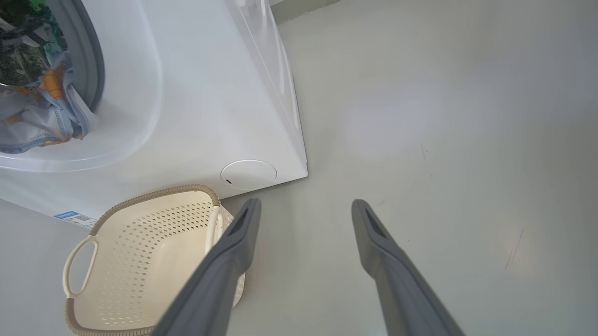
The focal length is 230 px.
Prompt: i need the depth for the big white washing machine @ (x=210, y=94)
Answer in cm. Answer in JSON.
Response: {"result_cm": 28.2}

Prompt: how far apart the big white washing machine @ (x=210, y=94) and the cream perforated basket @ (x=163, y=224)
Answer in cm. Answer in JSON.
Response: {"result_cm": 34.2}

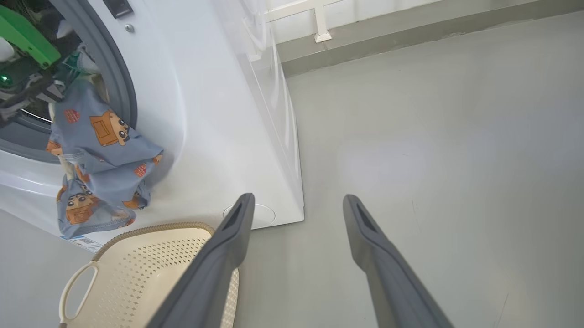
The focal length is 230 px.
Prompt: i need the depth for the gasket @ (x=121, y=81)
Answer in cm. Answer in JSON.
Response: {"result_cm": 25.9}

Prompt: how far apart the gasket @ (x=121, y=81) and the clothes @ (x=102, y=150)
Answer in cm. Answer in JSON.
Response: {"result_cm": 9.0}

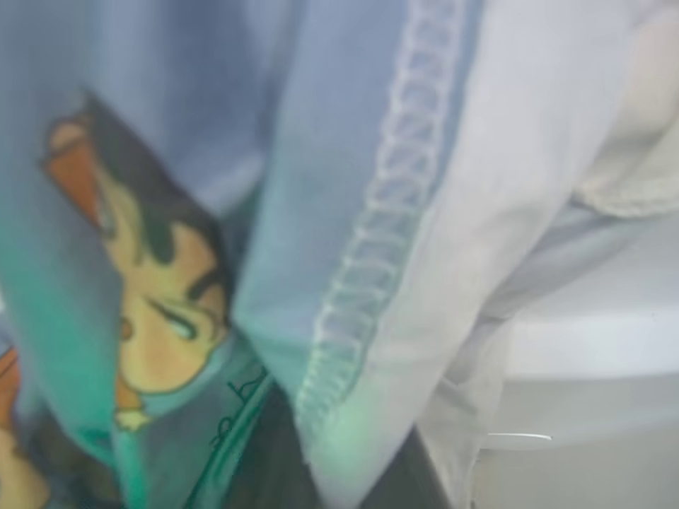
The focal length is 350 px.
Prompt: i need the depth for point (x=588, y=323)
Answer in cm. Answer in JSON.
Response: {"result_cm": 11.6}

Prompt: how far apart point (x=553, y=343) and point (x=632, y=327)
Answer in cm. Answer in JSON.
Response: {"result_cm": 2.6}

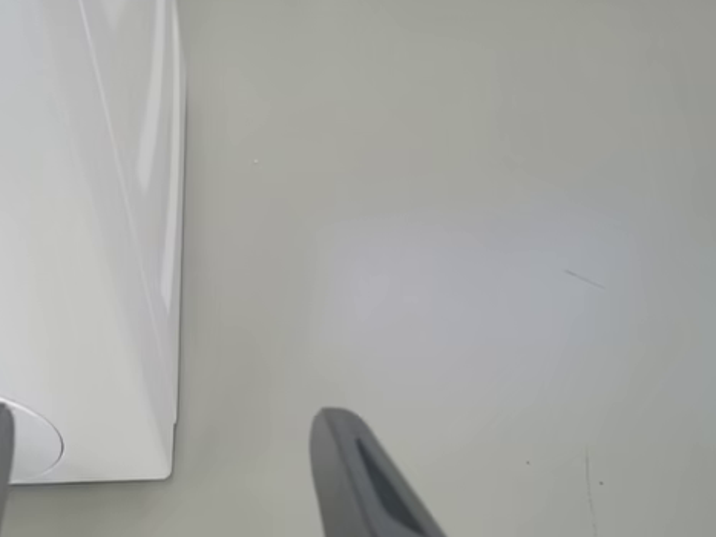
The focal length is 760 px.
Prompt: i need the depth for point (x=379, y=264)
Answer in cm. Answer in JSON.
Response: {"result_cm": 54.7}

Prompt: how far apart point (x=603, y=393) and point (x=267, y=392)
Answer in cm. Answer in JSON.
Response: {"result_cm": 19.2}

